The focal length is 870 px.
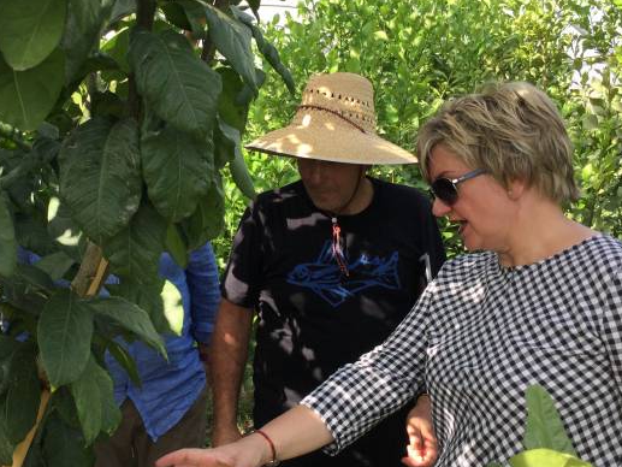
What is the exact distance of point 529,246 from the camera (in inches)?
74.9

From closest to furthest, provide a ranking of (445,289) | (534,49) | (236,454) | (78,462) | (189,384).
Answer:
1. (78,462)
2. (236,454)
3. (445,289)
4. (189,384)
5. (534,49)

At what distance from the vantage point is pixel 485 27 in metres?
4.68

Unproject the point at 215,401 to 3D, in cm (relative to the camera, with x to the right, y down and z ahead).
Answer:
(-34, 60, 308)

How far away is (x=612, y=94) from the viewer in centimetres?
344

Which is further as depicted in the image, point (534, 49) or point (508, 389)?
point (534, 49)

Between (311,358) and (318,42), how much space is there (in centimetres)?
194

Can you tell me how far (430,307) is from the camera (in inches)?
82.5

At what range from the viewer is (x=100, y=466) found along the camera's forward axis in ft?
11.1

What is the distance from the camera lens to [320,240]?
9.55 feet

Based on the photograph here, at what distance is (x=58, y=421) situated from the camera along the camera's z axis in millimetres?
1371

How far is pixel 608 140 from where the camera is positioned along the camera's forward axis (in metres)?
3.46

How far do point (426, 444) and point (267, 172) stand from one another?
76.4 inches

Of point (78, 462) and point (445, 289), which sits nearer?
point (78, 462)

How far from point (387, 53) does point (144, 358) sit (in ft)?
6.54

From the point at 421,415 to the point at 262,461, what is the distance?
3.12 ft

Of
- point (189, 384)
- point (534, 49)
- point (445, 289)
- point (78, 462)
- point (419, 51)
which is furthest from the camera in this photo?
point (534, 49)

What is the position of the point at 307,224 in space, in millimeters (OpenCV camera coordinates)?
(-13, -31, 2946)

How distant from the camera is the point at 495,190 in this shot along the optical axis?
1.93 meters

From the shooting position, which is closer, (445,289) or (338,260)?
(445,289)

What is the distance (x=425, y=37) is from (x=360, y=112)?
1545 mm

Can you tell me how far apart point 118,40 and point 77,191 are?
34 cm

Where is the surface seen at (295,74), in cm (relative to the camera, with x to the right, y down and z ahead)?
(-8, -80, 431)
